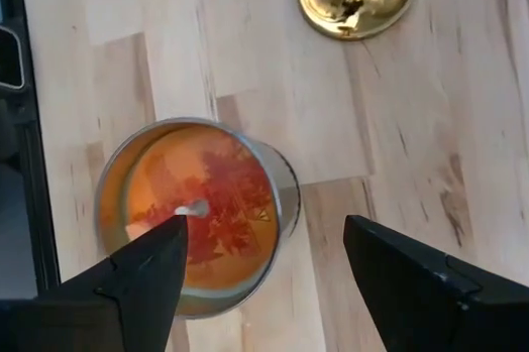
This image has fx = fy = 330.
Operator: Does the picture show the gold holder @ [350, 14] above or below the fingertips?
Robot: Above
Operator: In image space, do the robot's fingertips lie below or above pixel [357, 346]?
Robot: Above
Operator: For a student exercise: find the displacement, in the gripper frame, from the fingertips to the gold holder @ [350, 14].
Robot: Right by 5.1 centimeters / up by 7.4 centimeters / forward by 10.8 centimeters
